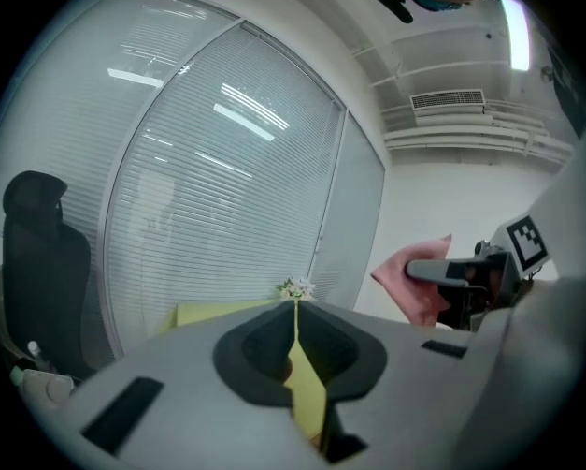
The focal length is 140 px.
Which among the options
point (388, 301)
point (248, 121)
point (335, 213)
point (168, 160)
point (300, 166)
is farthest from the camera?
point (388, 301)

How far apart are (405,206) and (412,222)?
0.228 meters

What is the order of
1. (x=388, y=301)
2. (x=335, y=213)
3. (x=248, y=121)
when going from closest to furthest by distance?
(x=248, y=121), (x=335, y=213), (x=388, y=301)

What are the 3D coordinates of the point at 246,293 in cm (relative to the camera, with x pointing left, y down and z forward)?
(24.6, 30.9, 69.5)

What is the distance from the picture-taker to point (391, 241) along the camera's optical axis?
5.012 ft

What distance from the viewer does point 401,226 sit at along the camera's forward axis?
58.53 inches

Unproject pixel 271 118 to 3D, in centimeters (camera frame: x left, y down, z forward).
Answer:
(11.3, -61.0, 60.9)

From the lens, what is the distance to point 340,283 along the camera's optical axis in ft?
4.147

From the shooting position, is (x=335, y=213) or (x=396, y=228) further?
(x=396, y=228)

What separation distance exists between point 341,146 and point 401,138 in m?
1.302

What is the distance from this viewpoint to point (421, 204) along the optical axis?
137.6cm

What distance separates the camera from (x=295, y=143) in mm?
733

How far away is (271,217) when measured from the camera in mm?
722

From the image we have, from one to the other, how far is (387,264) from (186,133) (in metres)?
0.734

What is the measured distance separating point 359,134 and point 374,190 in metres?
0.639

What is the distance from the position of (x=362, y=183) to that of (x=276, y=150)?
0.959 meters

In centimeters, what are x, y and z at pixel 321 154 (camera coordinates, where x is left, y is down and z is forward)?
(-19.0, -54.1, 86.7)

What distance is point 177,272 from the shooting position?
1.580 ft

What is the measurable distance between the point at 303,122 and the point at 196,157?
66.0 centimetres

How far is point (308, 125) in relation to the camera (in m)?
0.765

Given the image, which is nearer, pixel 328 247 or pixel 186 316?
pixel 186 316

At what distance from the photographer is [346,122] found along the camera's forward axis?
95.8 centimetres

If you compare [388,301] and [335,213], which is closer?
[335,213]
